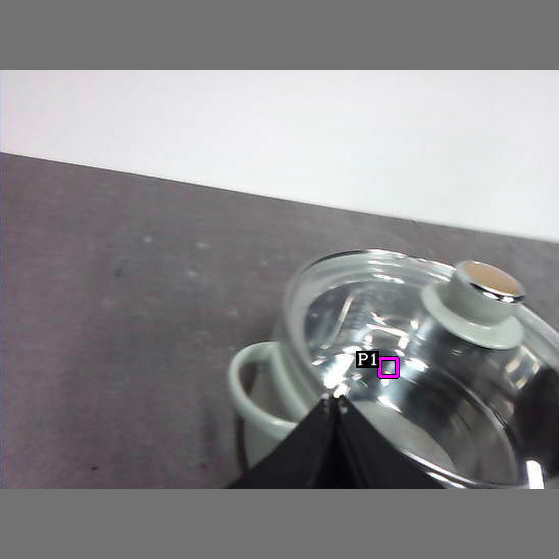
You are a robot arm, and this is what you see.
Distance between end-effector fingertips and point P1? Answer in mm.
289 millimetres
